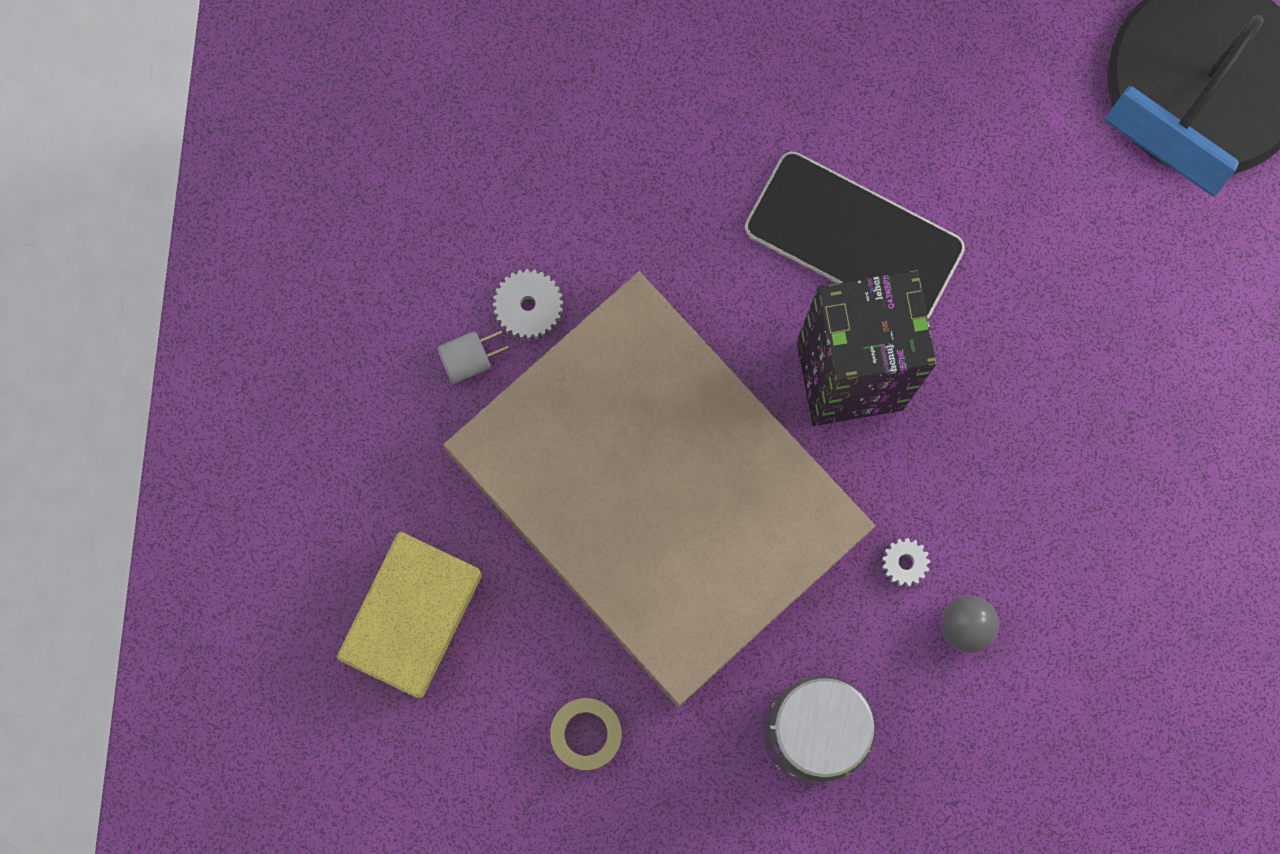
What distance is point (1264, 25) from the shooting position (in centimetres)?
185.3

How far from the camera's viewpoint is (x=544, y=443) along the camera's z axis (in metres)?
1.772

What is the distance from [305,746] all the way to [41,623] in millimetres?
978

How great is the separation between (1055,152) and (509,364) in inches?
17.82

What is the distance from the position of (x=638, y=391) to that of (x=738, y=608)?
0.177 meters

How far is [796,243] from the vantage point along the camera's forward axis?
183.2 cm

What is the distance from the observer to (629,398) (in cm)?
177.8

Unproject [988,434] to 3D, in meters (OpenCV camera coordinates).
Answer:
(0.264, 0.006, 1.819)

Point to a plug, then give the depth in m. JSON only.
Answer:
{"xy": [466, 356], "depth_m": 1.806}

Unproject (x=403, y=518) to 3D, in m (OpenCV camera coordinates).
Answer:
(-0.178, 0.069, 1.804)

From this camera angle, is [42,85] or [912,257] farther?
[42,85]

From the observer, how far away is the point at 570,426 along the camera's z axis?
5.821ft

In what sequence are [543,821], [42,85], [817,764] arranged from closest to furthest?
[817,764] < [543,821] < [42,85]

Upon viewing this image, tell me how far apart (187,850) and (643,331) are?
510 millimetres

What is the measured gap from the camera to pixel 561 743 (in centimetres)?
176.0

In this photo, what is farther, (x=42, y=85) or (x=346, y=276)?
(x=42, y=85)

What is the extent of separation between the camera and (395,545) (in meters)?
1.765

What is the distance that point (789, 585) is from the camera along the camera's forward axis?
1757 millimetres

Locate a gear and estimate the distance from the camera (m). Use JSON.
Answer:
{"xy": [913, 554], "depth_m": 1.793}
